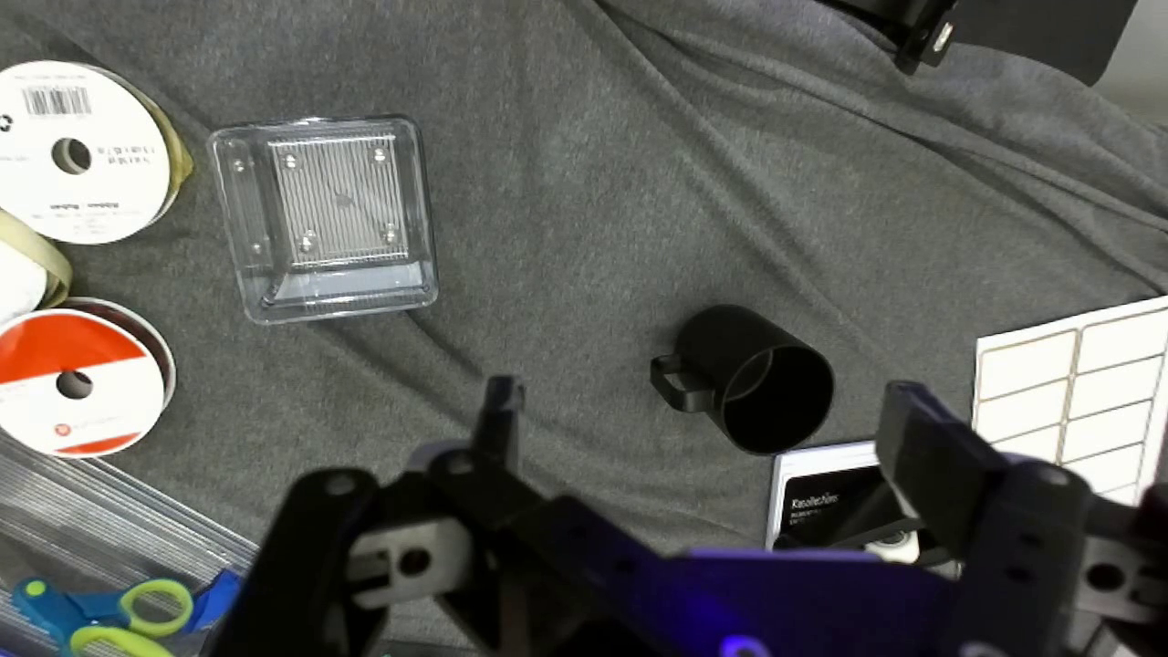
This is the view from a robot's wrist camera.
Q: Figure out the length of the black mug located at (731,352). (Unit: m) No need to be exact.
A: 0.13m
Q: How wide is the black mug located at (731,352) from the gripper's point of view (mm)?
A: 84mm
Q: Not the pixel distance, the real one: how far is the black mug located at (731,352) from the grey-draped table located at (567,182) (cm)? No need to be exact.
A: 17cm
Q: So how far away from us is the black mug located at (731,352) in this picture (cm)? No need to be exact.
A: 47cm
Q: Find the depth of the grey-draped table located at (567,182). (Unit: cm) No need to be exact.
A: 47cm
